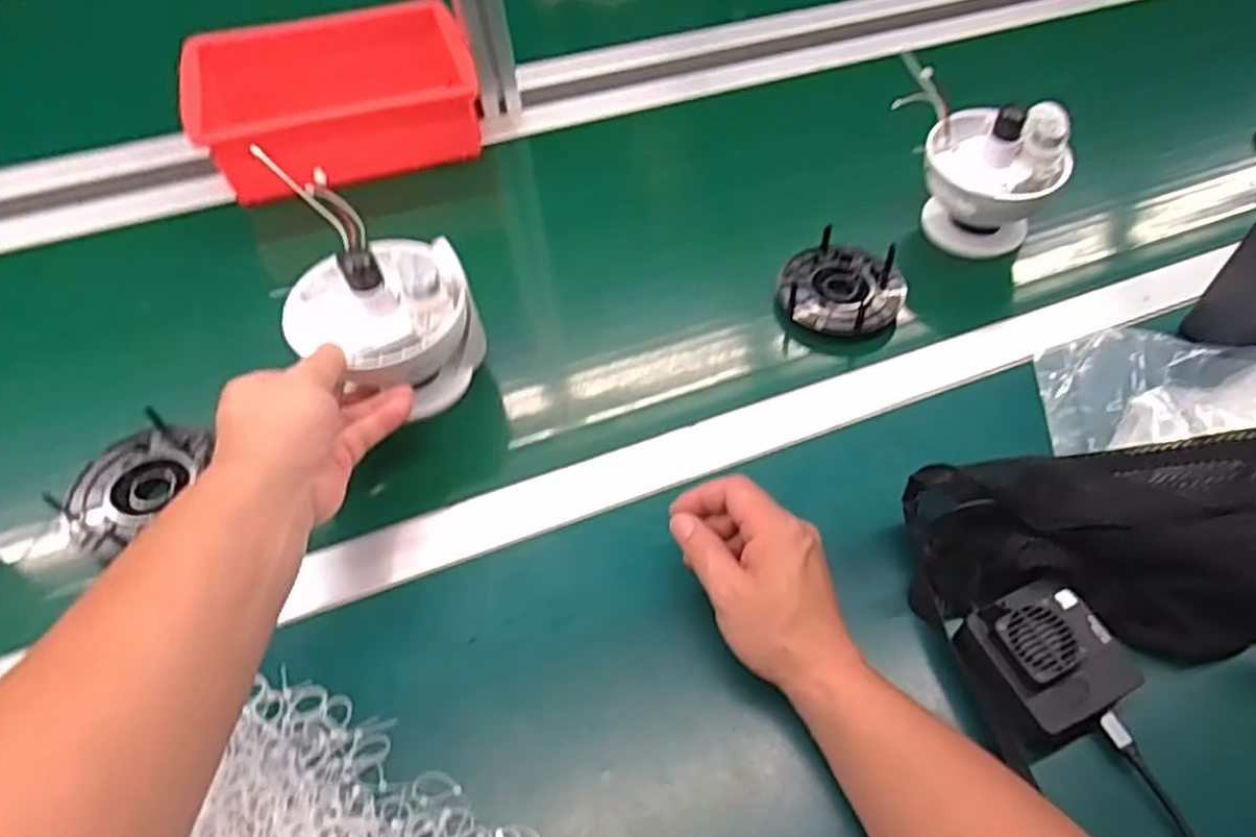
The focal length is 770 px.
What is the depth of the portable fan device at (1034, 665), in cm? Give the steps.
Edge pixels: (1012, 591), (1084, 734)
True span ≈ 9.2 cm
Span in pixels = √((1084 - 1012)² + (734 - 591)²) = 160 px
Depth = focal length · true span / span in pixels = 770 · 9.2 / 160 = 44.3 cm
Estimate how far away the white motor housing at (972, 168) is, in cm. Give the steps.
Edge pixels: (931, 67), (932, 245)
True span ≈ 15.1 cm
Span in pixels = √((932 - 931)² + (245 - 67)²) = 178 px
Depth = focal length · true span / span in pixels = 770 · 15.1 / 178 = 65.3 cm
